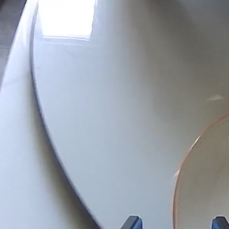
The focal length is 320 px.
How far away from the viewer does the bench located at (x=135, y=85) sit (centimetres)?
About 29.4 cm from the camera.

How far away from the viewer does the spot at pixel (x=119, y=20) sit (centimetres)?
About 33.8 cm from the camera.

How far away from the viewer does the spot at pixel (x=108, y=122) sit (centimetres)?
About 27.2 cm from the camera.

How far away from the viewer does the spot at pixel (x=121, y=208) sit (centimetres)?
About 23.5 cm from the camera.

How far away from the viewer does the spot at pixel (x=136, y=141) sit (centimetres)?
About 26.5 cm from the camera.

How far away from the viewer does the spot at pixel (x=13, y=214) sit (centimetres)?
About 24.3 cm from the camera.

